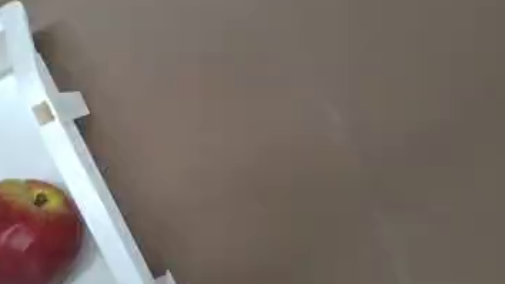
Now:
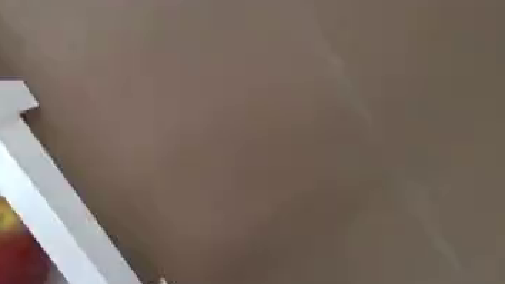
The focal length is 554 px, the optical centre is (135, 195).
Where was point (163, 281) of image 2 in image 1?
[168, 274]
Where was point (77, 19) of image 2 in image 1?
[133, 48]
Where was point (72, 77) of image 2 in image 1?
[121, 94]
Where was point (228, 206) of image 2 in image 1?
[233, 219]
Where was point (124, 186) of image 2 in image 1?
[150, 190]
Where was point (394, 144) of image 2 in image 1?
[377, 190]
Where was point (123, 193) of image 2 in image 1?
[148, 195]
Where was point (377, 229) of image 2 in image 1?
[353, 257]
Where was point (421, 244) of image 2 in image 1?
[388, 276]
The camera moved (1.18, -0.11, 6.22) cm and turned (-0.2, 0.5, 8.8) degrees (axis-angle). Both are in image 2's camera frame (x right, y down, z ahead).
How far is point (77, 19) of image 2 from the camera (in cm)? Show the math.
In image 1: (133, 48)
Lens distortion: small
Corrected for the turn = (133, 48) rotated by (0.2, -0.5, -8.8) degrees = (106, 48)
Shift in x = 106 − 77 = 29 px
Pixels from centre = 106 − 135 = -29 px
Depth = (focal length × move right − pixels from centre × move ahead) / shift = (554 × 1.18 − (-29) × 6.22) / 29 = (653.72 − (-180.38)) / 29 = 834.1 / 29 = 28.8 cm
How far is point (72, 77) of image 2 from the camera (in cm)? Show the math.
In image 1: (121, 94)
Lens distortion: small
Corrected for the turn = (121, 94) rotated by (0.2, -0.5, -8.8) degrees = (101, 96)
Shift in x = 101 − 72 = 29 px
Pixels from centre = 101 − 135 = -34 px
Depth = (focal length × move right − pixels from centre × move ahead) / shift = (554 × 1.18 − (-34) × 6.22) / 29 = (653.72 − (-211.48)) / 29 = 865.2 / 29 = 29.8 cm
